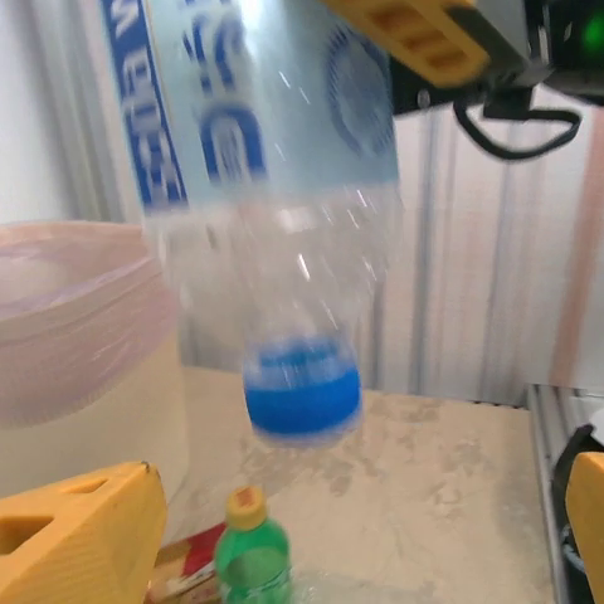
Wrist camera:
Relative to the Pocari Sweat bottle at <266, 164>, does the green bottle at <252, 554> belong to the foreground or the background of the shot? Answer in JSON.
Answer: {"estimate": "the background"}
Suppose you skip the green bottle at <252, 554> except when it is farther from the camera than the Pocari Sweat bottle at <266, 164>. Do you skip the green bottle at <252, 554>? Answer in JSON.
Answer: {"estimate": "no"}
